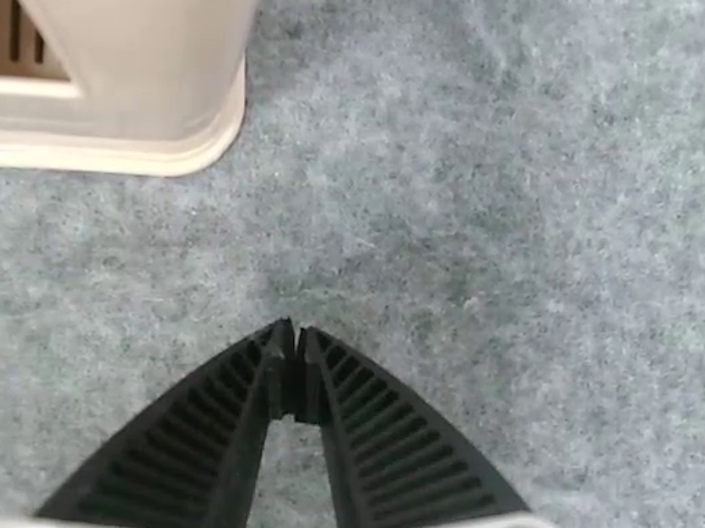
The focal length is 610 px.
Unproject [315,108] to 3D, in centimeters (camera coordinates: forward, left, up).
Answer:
(14.9, 0.9, 3.8)

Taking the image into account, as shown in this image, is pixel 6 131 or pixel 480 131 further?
pixel 480 131

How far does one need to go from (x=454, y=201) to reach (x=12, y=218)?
0.340 ft

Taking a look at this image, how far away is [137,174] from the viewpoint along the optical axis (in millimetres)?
139

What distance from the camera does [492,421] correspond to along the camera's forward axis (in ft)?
0.520

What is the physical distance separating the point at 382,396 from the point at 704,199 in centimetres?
12.2

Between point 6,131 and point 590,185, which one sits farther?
point 590,185

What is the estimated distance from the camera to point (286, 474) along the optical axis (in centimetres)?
14.4

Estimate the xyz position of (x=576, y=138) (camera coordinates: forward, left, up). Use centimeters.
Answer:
(16.5, -5.9, 3.3)

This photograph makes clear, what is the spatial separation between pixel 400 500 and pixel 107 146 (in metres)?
0.096

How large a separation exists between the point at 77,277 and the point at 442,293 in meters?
0.086

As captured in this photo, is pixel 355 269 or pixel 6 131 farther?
pixel 355 269

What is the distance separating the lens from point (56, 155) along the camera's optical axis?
0.132m

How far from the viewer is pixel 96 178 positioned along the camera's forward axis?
13.7cm

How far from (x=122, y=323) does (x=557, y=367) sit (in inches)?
4.28

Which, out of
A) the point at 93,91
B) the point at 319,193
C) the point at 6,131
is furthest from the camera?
the point at 319,193

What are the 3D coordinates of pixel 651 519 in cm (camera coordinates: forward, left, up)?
(16.9, -7.9, -6.7)

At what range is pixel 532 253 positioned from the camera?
162 mm

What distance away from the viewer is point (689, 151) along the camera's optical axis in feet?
0.569

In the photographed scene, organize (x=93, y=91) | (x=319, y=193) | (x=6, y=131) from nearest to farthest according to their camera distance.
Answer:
(x=93, y=91) → (x=6, y=131) → (x=319, y=193)

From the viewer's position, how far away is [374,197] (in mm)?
151

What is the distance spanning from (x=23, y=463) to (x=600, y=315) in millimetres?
144

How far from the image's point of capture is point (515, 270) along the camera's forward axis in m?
0.160
